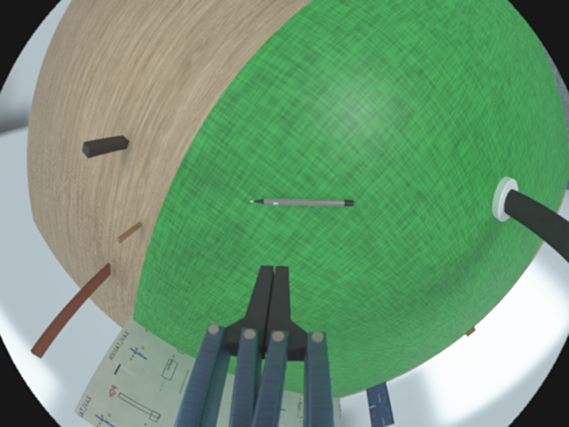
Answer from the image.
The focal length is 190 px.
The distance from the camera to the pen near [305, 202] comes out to 23.0 cm.
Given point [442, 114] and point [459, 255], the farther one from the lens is point [459, 255].
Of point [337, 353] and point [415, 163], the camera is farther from point [337, 353].
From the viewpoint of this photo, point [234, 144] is 21.5 cm away.
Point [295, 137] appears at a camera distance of 20.8 cm.
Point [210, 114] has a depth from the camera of 20.0 cm.
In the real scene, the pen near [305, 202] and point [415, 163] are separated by 15.8 cm, point to point.
